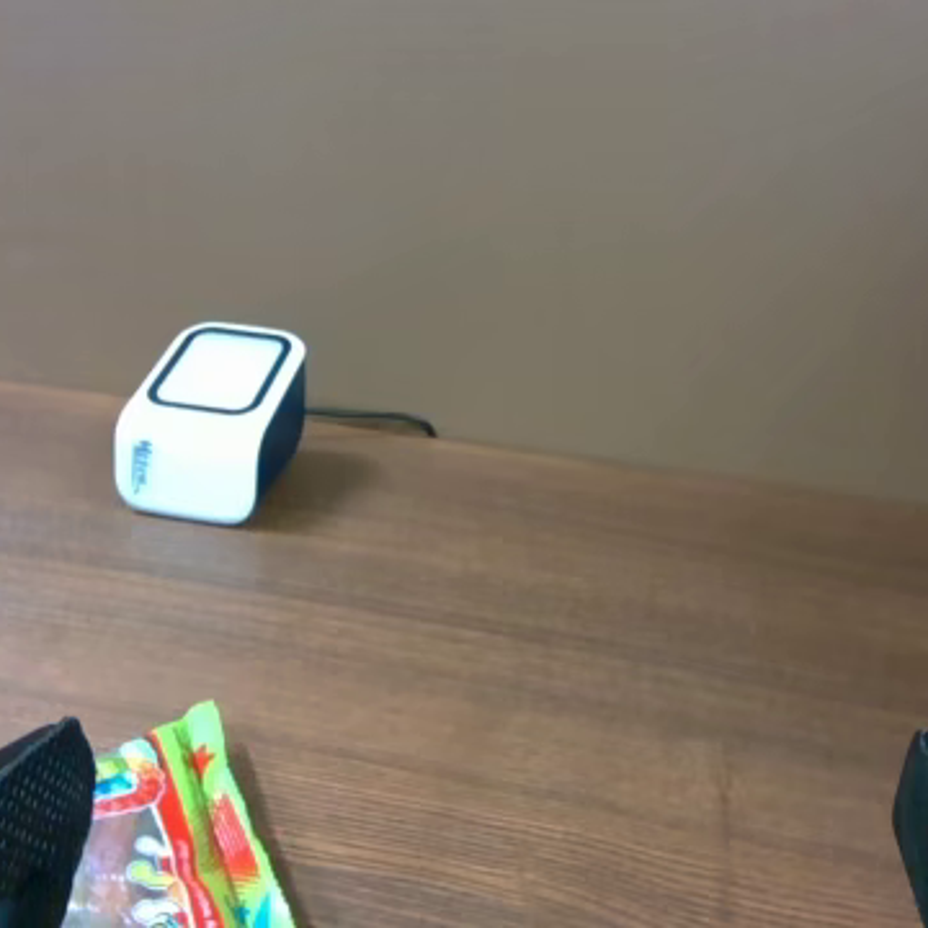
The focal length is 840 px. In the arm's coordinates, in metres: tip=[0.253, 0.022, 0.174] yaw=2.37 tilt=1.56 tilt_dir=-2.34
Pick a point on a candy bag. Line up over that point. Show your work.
Candy bag: at (174, 864)
Spot straight below the gripper: below the picture
Error right in the picture ≈ -0.085 m
Error up in the picture ≈ 0.109 m
Picture right, in the arm's axes = (cos(yaw), sin(yaw)) = (cos(2.37), sin(2.37)) = (-0.717, 0.697)
Picture up, in the arm's axes = (-sin(yaw), cos(yaw)) = (-0.697, -0.717)
Move = error right × picture right + error up × picture up = -0.085 × (-0.717, 0.697) + 0.109 × (-0.697, -0.717) = (-0.015, -0.137) m
Goal = tip + move = (0.253, 0.022) + (-0.015, -0.137) = (0.238, -0.115) m
Length of the move = √((-0.015)² + (-0.137)²) = 0.138 m
Already lined up (within 0.02 m)? 0.138 ≥ 0.02, so no
